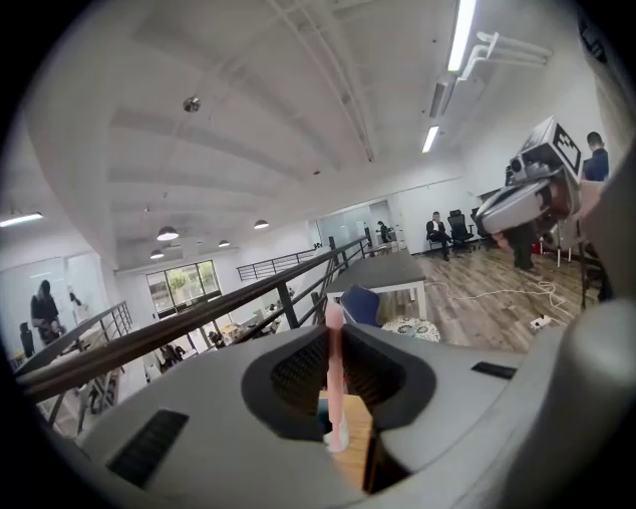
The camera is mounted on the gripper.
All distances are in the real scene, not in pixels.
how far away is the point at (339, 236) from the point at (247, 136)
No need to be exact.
4.5 m
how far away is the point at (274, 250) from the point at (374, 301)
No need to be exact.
6.1 m
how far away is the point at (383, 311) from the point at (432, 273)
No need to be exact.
1.6 m
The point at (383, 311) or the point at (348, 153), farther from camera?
the point at (348, 153)
